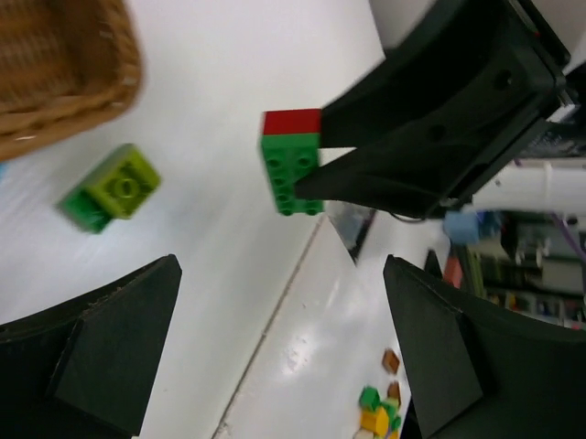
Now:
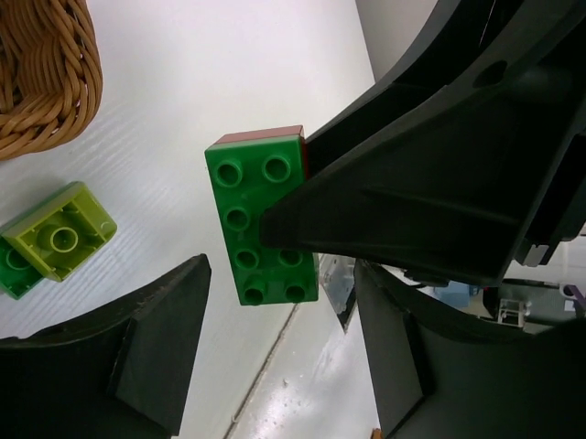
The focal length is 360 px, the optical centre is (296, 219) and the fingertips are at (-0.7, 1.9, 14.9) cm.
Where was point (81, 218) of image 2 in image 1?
[137, 172]
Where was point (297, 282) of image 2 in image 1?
[313, 207]
